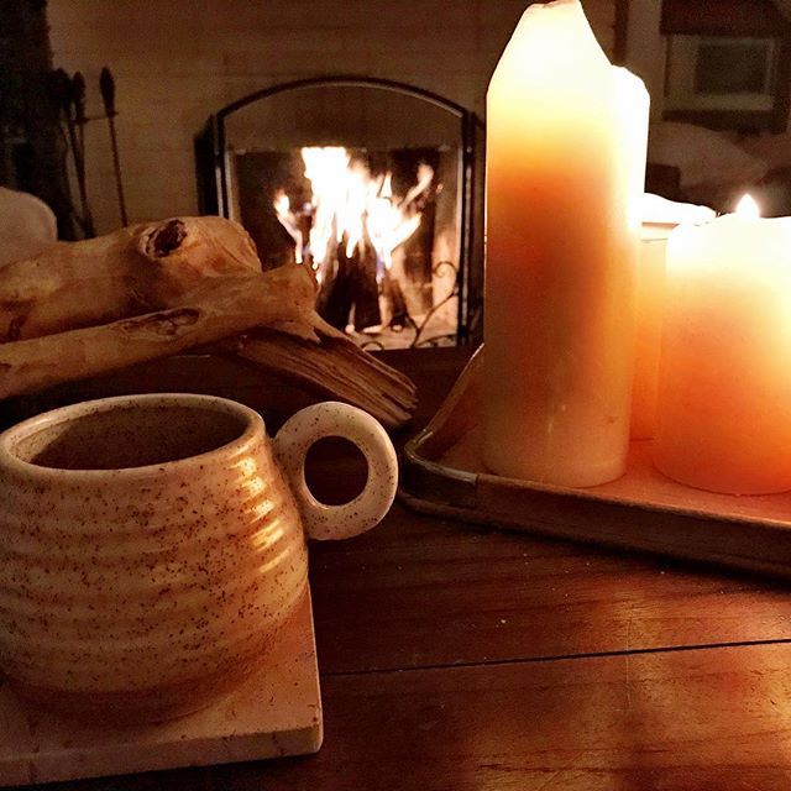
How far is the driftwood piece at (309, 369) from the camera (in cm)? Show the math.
Opposite edges: (242, 335), (414, 413)
Actual size parallel to the image plane ≈ 14.5 cm
Apparent size = sqrt((414 - 242)^2 + (413 - 335)^2) = 189 px
Focal length ≈ 890 px
Distance from the camera = focal length * actual size / apparent size = 890 * 14.5 / 189 = 68.3 cm
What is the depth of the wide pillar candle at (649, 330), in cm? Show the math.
Opposite edges: (657, 195), (646, 439)
Actual size parallel to the image plane ≈ 15.7 cm
Apparent size = sqrt((657 - 646)^2 + (439 - 195)^2) = 244 px
Distance from the camera = focal length * actual size / apparent size = 890 * 15.7 / 244 = 57.3 cm
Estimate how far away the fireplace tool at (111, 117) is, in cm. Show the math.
Opposite edges: (106, 66), (121, 224)
Actual size parallel to the image plane ≈ 29.1 cm
Apparent size = sqrt((121 - 106)^2 + (224 - 66)^2) = 159 px
Distance from the camera = focal length * actual size / apparent size = 890 * 29.1 / 159 = 162.9 cm
